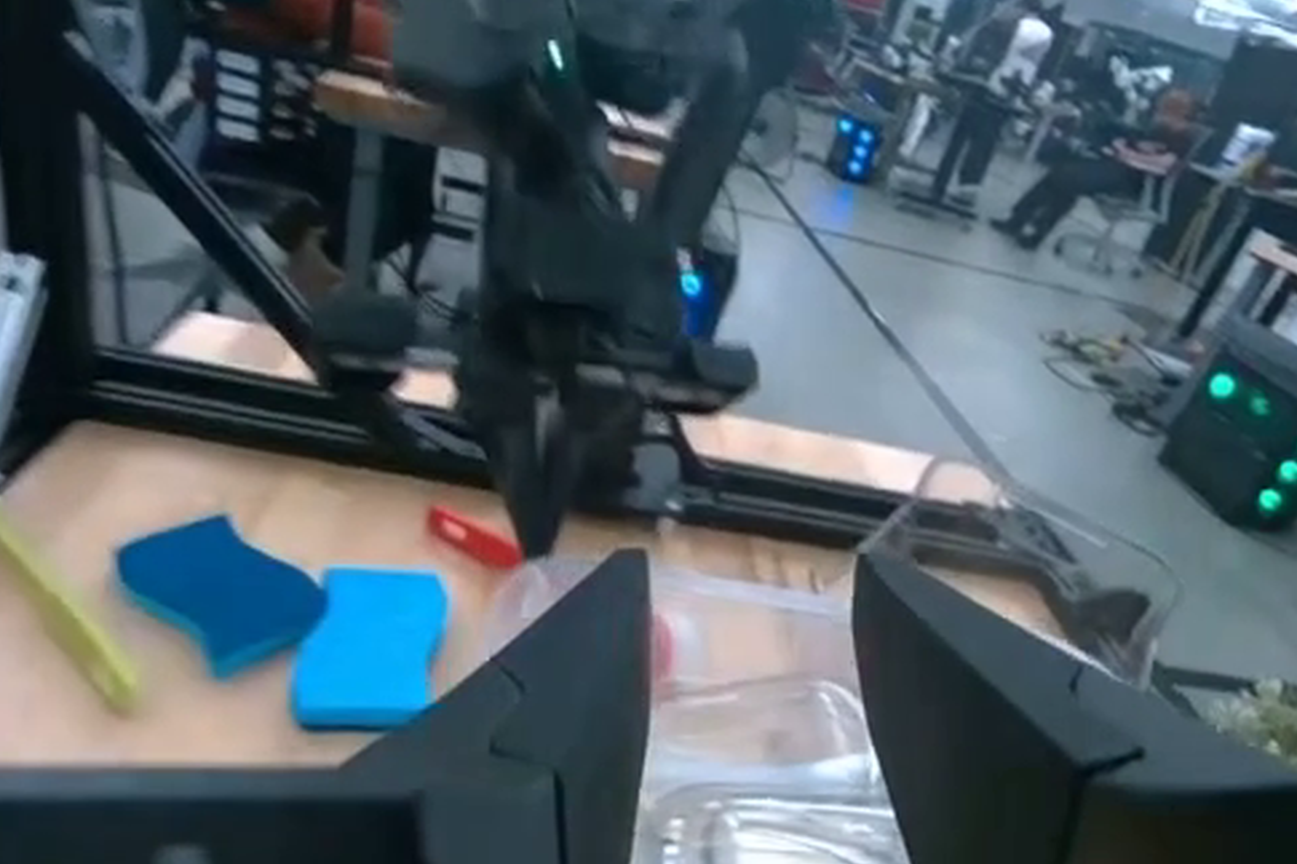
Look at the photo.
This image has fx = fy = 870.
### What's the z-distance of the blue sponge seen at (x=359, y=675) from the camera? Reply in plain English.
Roughly 42.8 centimetres.

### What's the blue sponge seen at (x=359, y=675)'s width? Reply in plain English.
About 6.3 centimetres across.

